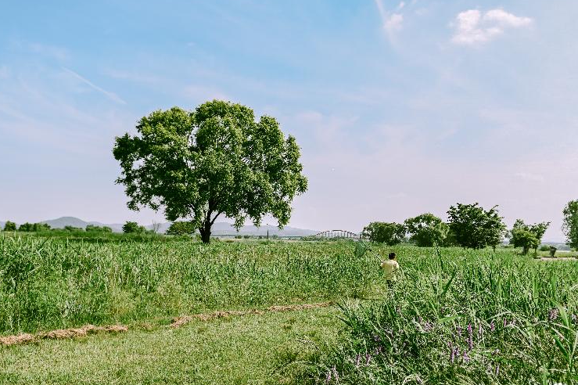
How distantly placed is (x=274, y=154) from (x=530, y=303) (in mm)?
35076

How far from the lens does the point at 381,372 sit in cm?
484

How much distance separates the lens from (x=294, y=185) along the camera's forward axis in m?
40.9

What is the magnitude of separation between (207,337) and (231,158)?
27.8 metres

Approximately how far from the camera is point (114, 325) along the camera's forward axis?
38.3 ft

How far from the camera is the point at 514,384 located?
12.2ft

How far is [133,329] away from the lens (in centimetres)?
1165

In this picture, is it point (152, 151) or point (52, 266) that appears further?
point (152, 151)

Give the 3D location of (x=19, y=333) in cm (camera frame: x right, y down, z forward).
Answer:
(-683, 357, 1062)

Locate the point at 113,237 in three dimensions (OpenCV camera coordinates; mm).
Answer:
(-14957, 3831, 35476)

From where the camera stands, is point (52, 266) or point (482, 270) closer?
point (482, 270)

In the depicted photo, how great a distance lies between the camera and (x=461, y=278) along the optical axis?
725cm

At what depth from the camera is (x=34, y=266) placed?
40.3 feet

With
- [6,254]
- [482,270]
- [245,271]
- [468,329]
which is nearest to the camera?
[468,329]

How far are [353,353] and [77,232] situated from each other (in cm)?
3932

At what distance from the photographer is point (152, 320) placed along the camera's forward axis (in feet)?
40.9

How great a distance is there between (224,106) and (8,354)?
105 feet

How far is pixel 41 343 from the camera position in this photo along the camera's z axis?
10008mm

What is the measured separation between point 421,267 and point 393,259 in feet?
11.1

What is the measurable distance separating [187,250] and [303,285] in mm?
5643

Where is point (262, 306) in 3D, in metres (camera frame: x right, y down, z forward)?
(-0.96, 4.11, 14.97)

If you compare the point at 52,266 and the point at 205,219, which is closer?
the point at 52,266

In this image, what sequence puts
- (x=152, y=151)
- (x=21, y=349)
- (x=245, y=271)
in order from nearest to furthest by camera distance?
(x=21, y=349)
(x=245, y=271)
(x=152, y=151)
